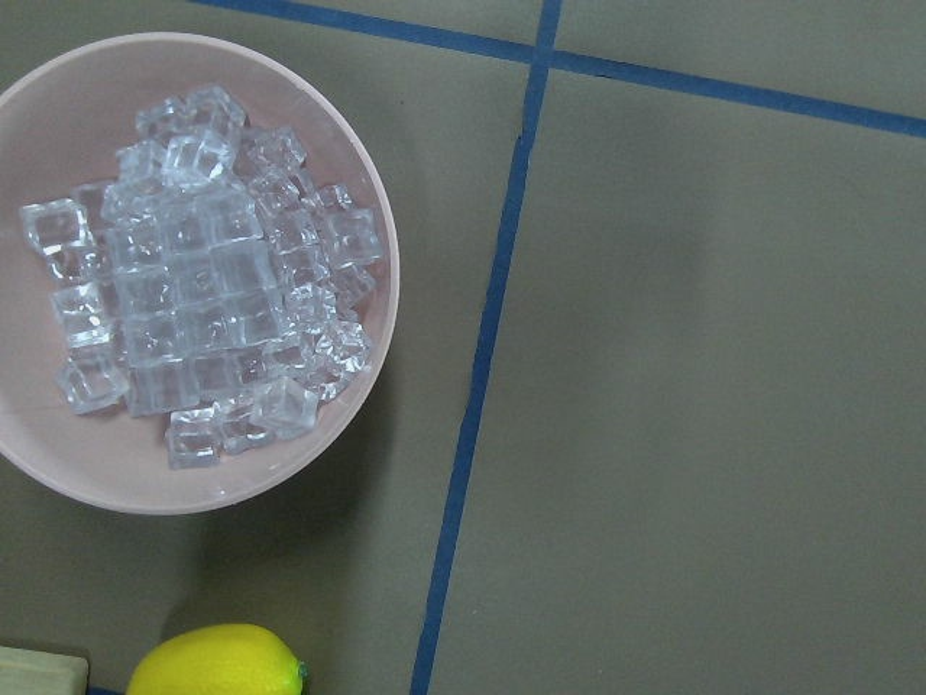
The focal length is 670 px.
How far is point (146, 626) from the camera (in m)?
0.379
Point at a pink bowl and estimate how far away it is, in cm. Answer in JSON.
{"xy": [68, 112], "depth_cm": 30.1}
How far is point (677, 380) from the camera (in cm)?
37.2
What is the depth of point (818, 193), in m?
0.369
